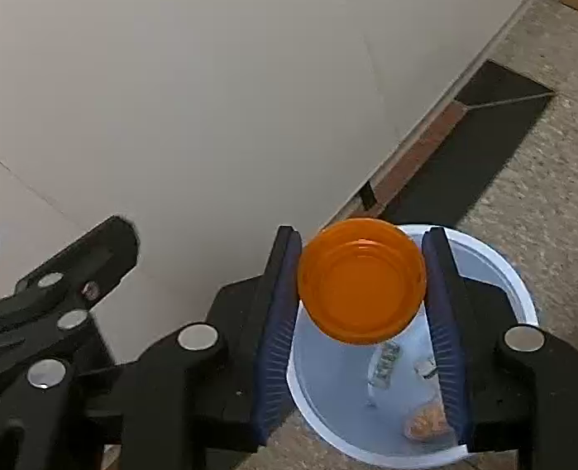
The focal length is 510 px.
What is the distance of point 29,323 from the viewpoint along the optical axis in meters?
0.105

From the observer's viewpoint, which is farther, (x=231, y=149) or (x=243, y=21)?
(x=231, y=149)

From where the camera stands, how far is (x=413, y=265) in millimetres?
113

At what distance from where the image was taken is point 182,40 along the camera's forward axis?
1.348ft

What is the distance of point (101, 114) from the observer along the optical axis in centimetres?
40.3

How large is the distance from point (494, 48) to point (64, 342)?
94.5cm

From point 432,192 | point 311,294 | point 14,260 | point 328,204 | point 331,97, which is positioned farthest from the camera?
point 432,192

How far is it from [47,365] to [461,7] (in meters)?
0.747

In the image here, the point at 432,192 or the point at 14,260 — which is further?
the point at 432,192

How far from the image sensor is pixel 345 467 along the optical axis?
675 mm

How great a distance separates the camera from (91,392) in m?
0.081

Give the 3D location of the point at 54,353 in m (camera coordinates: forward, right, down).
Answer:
(0.097, -0.049, 0.027)

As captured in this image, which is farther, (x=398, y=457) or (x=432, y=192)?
(x=432, y=192)

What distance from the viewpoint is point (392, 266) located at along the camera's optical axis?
11.4 centimetres

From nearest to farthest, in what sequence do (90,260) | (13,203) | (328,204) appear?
(90,260) < (13,203) < (328,204)

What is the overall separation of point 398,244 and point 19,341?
87 millimetres

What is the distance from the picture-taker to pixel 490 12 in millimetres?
733

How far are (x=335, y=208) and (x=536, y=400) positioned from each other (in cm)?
68.8

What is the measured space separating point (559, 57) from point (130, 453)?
96.6cm

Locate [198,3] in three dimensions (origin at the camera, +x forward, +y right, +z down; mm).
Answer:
(399, -82, -192)

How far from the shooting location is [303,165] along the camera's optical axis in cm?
63.5

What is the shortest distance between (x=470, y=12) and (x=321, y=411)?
608mm

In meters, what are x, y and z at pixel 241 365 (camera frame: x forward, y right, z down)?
(0.084, -0.008, 0.022)
